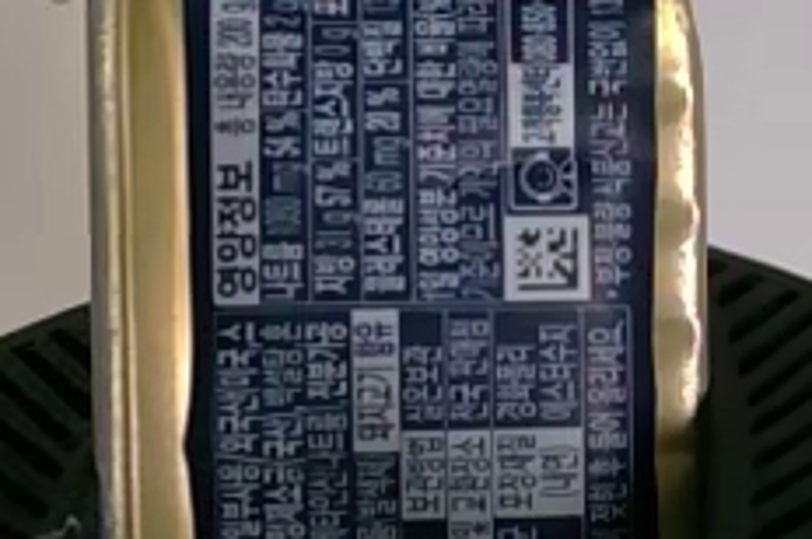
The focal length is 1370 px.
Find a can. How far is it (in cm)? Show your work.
Location: (393, 106)
Opposite edges: (100, 396), (702, 384)
Size in pixels = sqrt((702 - 100)^2 + (396 - 384)^2) = 602 px
Real size: about 4.6 cm
Depth = focal length * real size / size in pixels = 1370 * 4.6 / 602 = 10.5 cm
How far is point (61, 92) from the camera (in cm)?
57.2
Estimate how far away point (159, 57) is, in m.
0.102
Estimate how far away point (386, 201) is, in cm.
10.4
